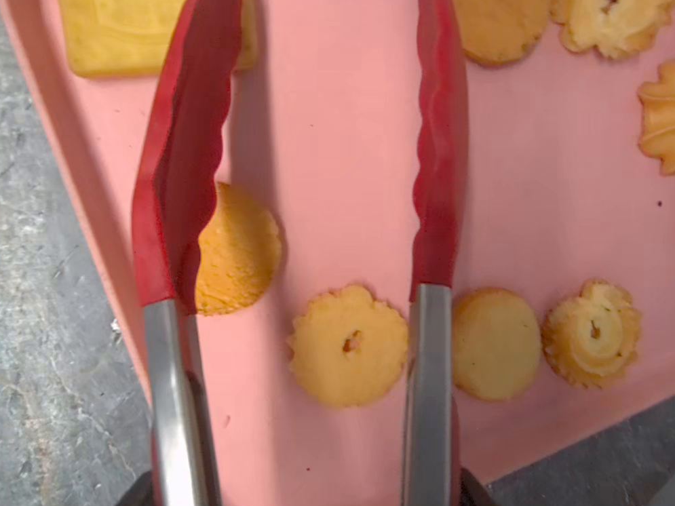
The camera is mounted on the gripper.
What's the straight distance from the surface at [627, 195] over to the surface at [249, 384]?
16.1 cm
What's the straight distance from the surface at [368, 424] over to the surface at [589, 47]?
15.2 cm
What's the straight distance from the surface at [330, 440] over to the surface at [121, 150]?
12.0 cm
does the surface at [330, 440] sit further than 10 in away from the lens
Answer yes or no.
no
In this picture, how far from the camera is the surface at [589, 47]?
17.1 cm
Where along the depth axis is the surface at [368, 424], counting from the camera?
17.3 cm
